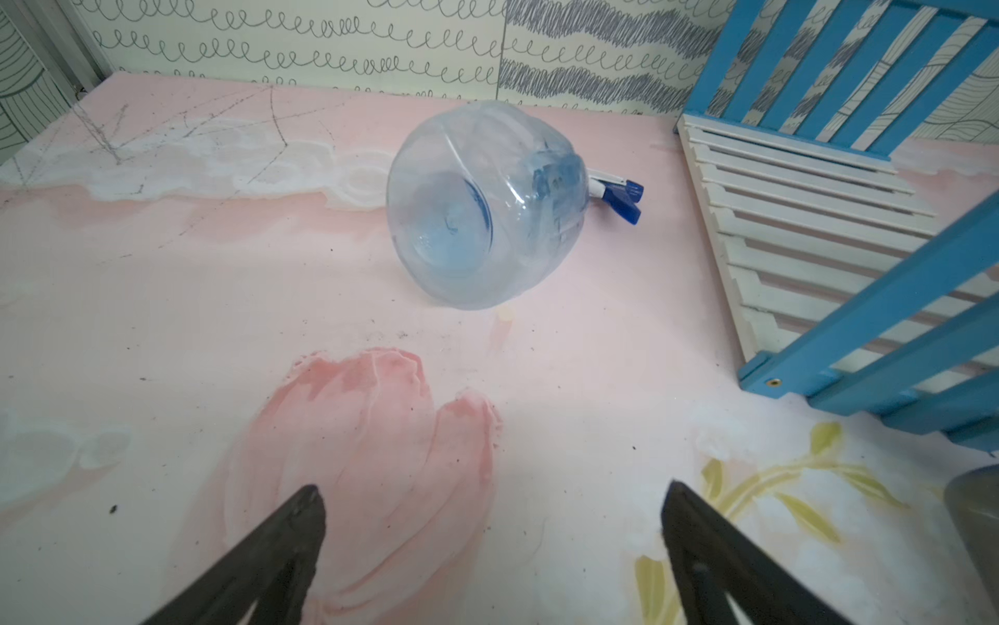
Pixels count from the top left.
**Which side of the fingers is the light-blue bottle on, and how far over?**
Left by 0.1 inches

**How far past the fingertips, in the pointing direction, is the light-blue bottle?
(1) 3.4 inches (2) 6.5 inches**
(1) 3.4 inches

